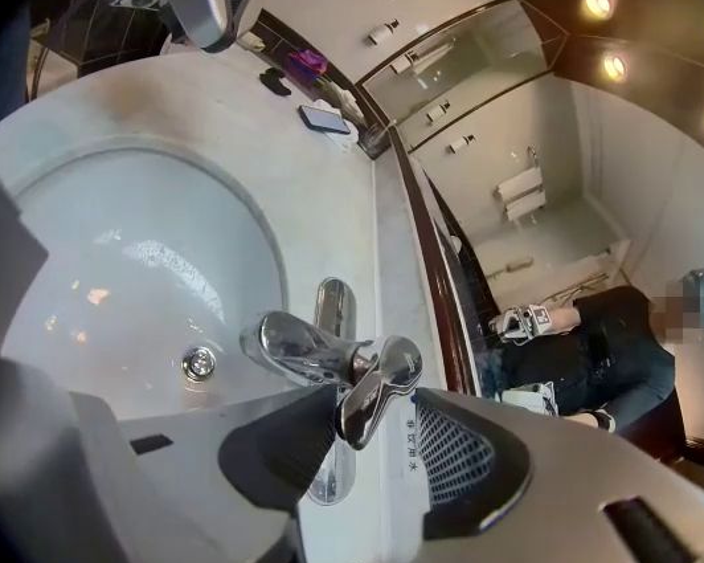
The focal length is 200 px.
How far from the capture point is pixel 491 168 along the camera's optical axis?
3.501 feet

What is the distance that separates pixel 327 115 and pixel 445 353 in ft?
2.112

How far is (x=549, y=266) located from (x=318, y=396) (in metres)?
1.881

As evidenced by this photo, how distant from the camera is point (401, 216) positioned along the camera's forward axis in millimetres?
410

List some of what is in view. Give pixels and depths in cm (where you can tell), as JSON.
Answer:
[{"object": "drain", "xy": [200, 363]}, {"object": "spout", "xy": [289, 345], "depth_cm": 10.8}]

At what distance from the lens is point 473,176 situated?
45.13 inches

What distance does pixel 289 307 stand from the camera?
0.227 m

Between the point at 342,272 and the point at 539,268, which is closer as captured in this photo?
the point at 342,272

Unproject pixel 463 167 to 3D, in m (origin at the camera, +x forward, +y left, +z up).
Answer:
(1.112, -0.734, 0.779)

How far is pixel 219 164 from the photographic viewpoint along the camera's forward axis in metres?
0.222

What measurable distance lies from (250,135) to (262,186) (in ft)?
0.376

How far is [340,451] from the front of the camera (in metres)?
0.178

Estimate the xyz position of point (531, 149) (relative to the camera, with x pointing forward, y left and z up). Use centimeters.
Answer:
(88.0, -117.6, 91.5)

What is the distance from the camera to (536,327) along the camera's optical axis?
16.28 inches

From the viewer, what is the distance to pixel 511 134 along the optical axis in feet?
2.815

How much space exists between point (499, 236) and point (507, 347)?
1.291 meters

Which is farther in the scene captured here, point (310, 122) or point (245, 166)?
point (310, 122)
